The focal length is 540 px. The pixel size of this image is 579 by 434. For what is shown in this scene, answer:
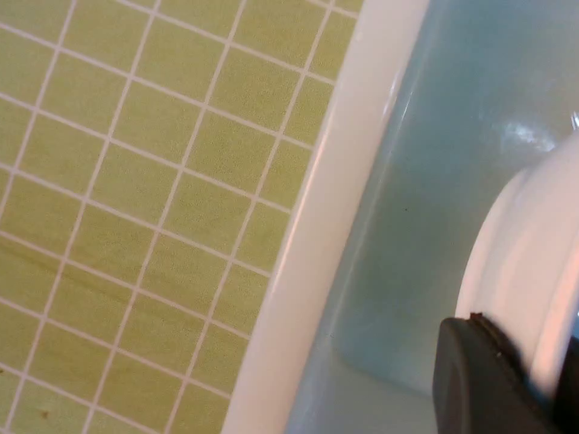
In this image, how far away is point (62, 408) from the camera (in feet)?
1.095

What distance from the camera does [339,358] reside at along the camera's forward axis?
316 millimetres

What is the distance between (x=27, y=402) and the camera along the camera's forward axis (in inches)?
13.22

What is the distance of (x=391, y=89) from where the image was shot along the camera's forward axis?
0.620ft

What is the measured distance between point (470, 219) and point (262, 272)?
0.121 metres

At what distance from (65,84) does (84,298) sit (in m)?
0.130

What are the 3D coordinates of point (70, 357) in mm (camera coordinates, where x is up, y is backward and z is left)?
(-86, -333, 134)

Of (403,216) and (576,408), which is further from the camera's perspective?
(403,216)

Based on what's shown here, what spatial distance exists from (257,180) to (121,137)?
8.7 cm

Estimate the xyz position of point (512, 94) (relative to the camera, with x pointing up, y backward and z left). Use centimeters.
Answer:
(6.8, -30.2, -12.3)

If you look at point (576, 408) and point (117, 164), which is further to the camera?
point (117, 164)

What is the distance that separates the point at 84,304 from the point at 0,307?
5.4cm

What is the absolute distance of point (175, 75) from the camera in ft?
1.063

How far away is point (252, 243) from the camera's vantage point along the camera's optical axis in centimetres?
32.0

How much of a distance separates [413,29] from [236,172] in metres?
0.156

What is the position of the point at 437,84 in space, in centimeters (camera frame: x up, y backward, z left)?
(7.4, -30.7, -8.3)

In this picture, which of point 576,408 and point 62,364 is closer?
point 576,408

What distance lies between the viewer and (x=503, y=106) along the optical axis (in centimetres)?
30.3

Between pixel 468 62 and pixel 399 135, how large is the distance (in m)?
0.054

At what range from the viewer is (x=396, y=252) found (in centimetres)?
31.0

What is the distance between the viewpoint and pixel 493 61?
304 mm
